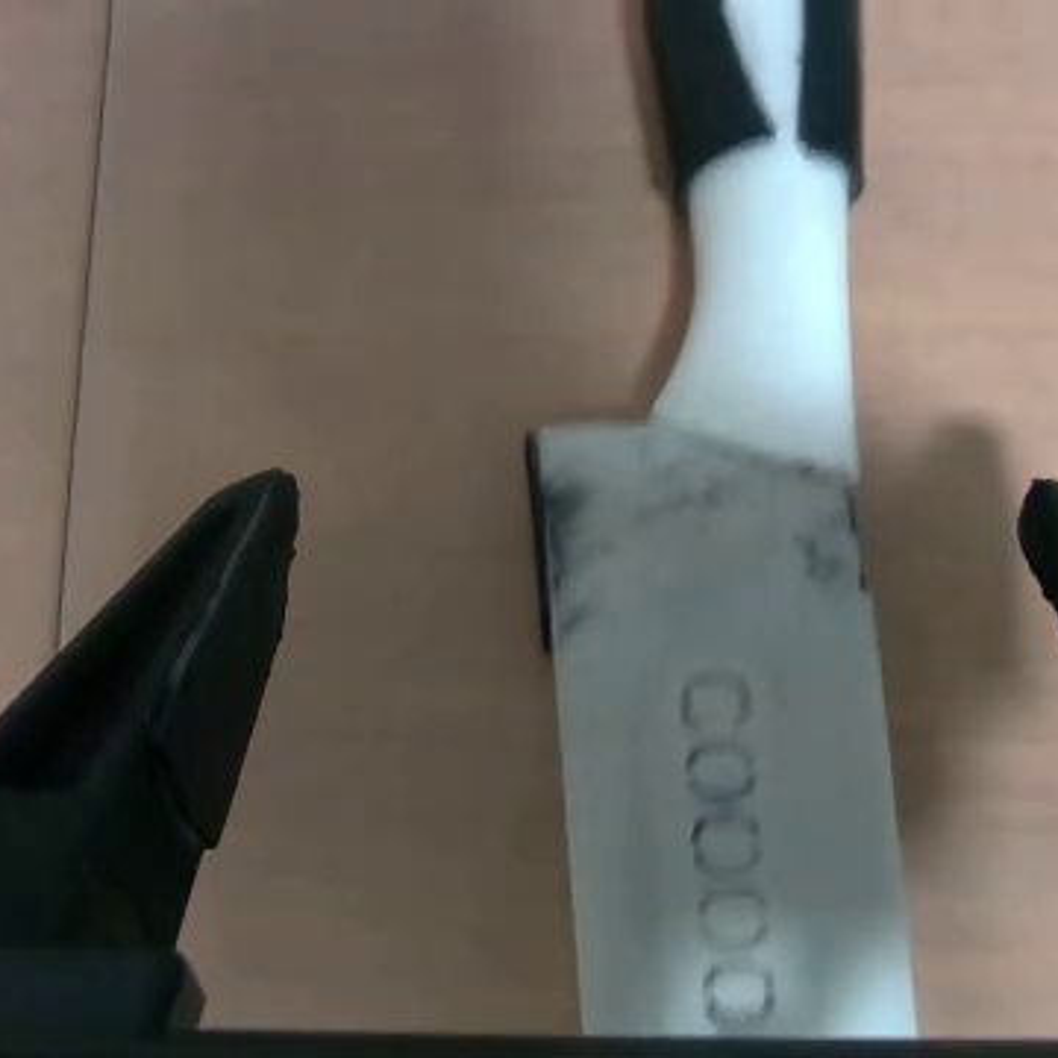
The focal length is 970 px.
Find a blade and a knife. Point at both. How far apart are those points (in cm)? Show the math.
Blade: pixel (739, 909), depth ≈ 11.8 cm
Knife: pixel (706, 606), depth ≈ 12.7 cm
Offset across the image ≈ 3.7 cm
Depth offset = 12.7 - 11.8 = 0.9 cm
Total distance = √(offset across the image² + depth offset²) = √(3.7² + 0.9²) = 3.8 cm
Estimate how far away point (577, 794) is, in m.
0.12
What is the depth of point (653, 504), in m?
0.13
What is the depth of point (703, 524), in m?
0.13
